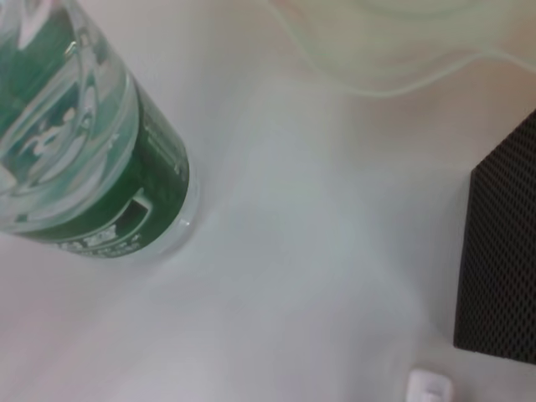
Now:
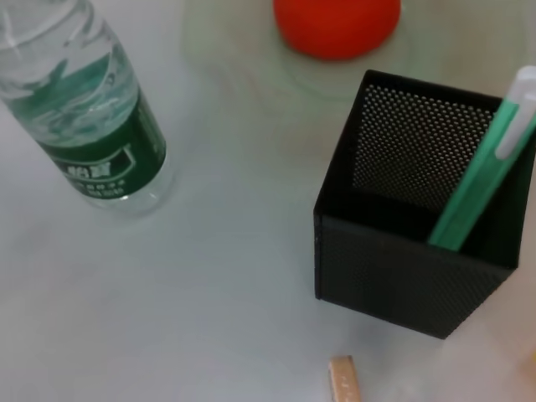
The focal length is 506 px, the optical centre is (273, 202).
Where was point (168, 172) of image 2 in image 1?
[194, 186]
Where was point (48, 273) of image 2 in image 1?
[54, 364]
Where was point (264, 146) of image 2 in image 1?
[322, 114]
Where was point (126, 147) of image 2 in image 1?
[136, 195]
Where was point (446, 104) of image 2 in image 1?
out of view
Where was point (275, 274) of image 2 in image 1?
[384, 316]
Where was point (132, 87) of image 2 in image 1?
[127, 97]
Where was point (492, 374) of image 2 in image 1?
out of view
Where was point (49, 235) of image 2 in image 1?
[40, 305]
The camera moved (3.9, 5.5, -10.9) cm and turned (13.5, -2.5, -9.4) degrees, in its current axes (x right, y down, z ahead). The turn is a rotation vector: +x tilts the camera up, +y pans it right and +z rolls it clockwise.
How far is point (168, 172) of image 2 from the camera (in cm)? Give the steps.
In image 1: (194, 186)
Lens distortion: small
Corrected for the turn = (194, 186) rotated by (-13.5, 2.5, 9.4) degrees = (209, 295)
Shift in y = 295 - 172 = 123 px
Pixels from centre = 295 - 202 = 93 px
Depth = (focal length × move down - pixels from centre × move ahead) / shift = (506 × 5.5 - 93 × (-10.9)) / 123 = (2783 - (-1013.7)) / 123 = 3796.7 / 123 = 30.9 cm
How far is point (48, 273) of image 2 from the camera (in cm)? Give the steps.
In image 1: (54, 364)
Lens distortion: small
Corrected for the turn = (54, 364) rotated by (-13.5, 2.5, 9.4) degrees = (23, 462)
Shift in y = 462 - 273 = 189 px
Pixels from centre = 462 - 202 = 260 px
Depth = (focal length × move down - pixels from centre × move ahead) / shift = (506 × 5.5 - 260 × (-10.9)) / 189 = (2783 - (-2834)) / 189 = 5617 / 189 = 29.7 cm
